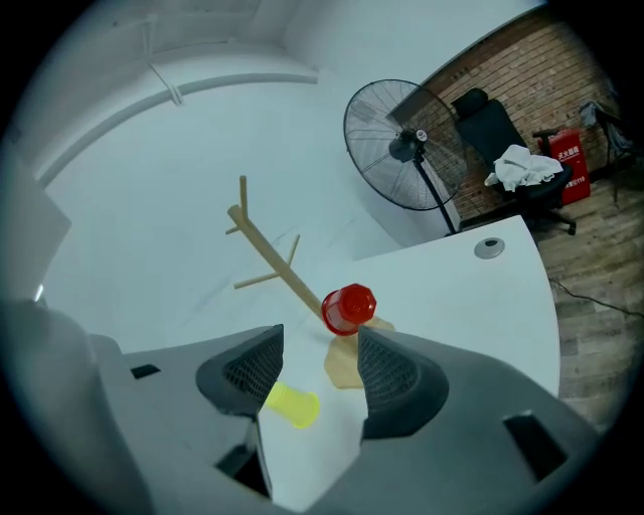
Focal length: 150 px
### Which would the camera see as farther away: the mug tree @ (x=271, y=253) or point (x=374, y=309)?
the mug tree @ (x=271, y=253)

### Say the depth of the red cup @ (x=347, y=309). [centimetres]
~17.1 centimetres

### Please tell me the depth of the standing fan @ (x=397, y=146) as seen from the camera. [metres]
~0.714 metres

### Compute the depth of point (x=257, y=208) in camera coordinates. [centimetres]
~54.3 centimetres

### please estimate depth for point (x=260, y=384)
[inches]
~2.5 inches

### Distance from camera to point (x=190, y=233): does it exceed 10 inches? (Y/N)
Y

